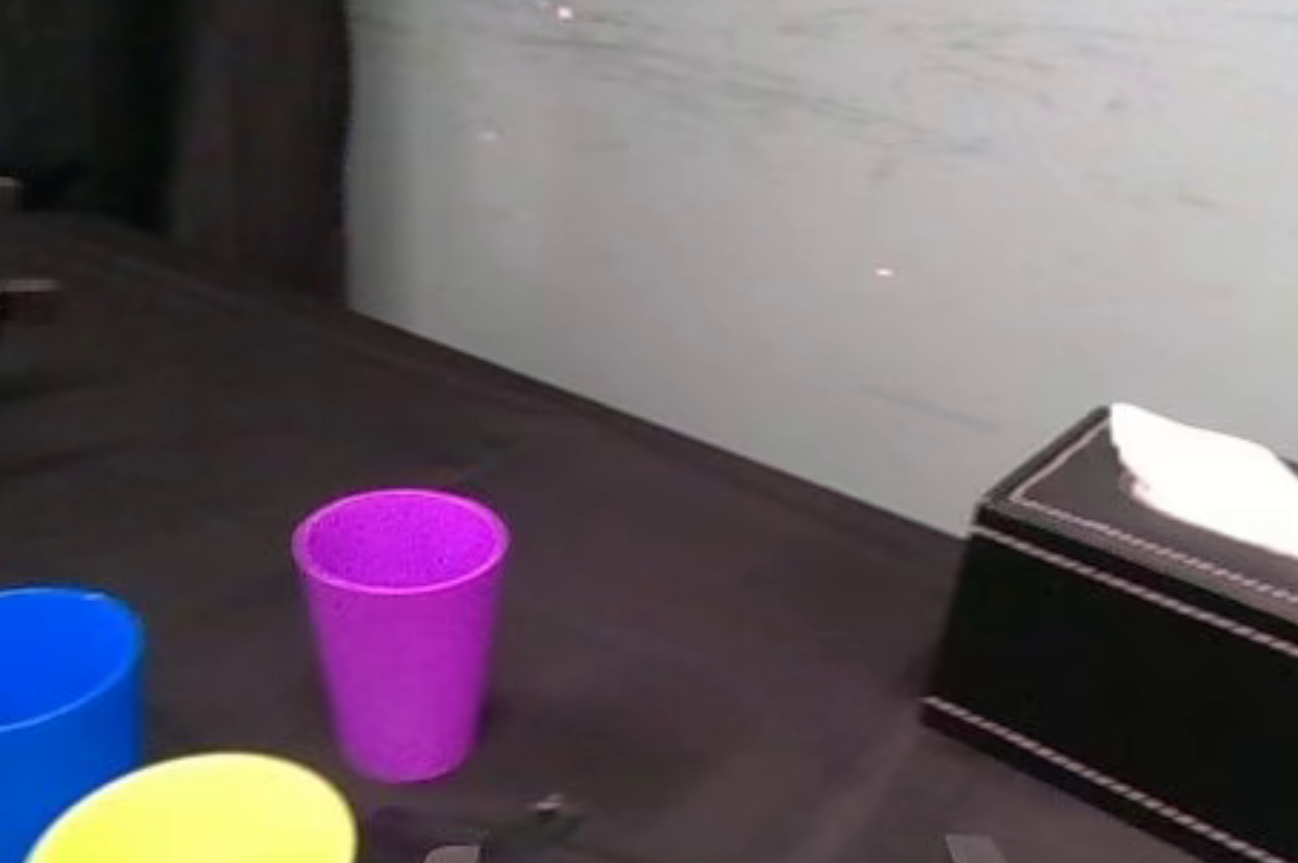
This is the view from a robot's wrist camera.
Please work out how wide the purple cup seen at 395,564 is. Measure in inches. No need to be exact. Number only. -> 2
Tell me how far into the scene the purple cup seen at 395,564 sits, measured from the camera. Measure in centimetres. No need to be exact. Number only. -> 39
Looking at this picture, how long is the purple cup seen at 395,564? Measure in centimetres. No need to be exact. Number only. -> 10
